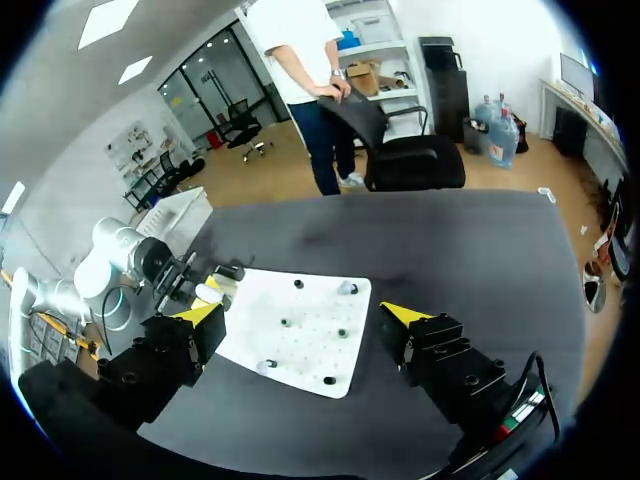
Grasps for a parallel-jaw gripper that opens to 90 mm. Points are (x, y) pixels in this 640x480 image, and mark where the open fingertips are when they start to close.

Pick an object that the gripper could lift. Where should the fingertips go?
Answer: [[260, 352], [283, 386]]

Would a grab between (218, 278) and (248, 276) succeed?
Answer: No

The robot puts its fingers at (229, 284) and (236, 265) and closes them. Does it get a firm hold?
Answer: Yes

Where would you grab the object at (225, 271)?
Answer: [[228, 285], [236, 265]]

